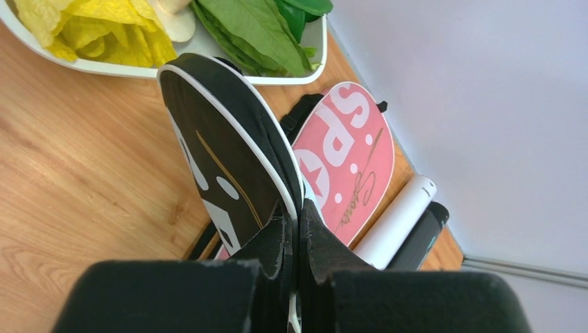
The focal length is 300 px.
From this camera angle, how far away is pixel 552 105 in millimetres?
488

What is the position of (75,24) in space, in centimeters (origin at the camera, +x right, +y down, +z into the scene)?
(-17.9, -11.6, 23.7)

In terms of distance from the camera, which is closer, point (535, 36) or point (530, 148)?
point (535, 36)

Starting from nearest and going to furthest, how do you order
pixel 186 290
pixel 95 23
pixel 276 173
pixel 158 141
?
pixel 186 290, pixel 276 173, pixel 95 23, pixel 158 141

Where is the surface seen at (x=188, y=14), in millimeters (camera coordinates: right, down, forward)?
(-130, -182, 349)

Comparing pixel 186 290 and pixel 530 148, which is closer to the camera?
pixel 186 290

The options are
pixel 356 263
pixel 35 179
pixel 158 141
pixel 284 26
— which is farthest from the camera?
pixel 284 26

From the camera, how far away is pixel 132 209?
33.3 cm

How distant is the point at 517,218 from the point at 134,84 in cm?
83.6

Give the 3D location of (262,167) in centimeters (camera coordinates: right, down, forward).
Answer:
(-1.6, -0.1, 12.7)

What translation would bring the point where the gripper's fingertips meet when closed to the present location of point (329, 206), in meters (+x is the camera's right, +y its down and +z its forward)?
(0.050, 0.044, 0.350)

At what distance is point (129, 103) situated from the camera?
1.101 ft

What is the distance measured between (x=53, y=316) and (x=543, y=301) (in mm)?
1032

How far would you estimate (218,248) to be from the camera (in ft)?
1.270

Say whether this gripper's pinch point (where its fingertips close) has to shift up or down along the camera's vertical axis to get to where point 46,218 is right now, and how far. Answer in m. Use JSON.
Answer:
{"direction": "down", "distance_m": 0.030}

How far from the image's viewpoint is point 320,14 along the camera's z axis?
1.273 ft

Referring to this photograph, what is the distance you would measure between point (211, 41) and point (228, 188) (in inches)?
11.65

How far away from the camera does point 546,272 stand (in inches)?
31.62

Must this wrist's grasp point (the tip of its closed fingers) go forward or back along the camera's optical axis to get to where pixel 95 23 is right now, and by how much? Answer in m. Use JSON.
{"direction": "forward", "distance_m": 0.093}

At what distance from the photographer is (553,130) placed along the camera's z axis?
1.693 feet

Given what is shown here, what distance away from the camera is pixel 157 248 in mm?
349

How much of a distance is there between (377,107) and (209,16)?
0.371 m

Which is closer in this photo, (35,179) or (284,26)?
(35,179)

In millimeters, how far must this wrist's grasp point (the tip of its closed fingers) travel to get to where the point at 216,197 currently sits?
61

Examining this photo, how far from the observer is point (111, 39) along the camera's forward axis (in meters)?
0.276

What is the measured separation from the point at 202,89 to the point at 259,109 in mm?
24

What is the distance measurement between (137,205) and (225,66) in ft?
0.882
